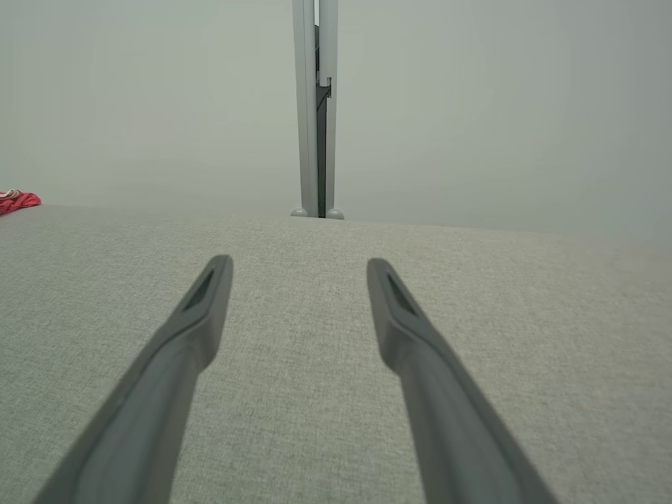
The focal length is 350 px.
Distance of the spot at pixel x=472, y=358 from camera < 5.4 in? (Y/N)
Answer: N
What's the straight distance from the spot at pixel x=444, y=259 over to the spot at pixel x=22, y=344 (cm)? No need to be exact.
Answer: In the real scene, the spot at pixel x=444, y=259 and the spot at pixel x=22, y=344 are separated by 36 cm, point to point.
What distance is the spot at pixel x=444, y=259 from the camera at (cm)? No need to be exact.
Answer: The spot at pixel x=444, y=259 appears at a camera distance of 34 cm.
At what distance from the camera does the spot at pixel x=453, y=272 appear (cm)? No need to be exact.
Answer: The spot at pixel x=453, y=272 lies at roughly 32 cm from the camera.
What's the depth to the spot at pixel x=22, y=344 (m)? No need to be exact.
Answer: The spot at pixel x=22, y=344 appears at a camera distance of 0.23 m.
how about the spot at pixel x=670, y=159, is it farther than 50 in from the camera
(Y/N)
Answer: N
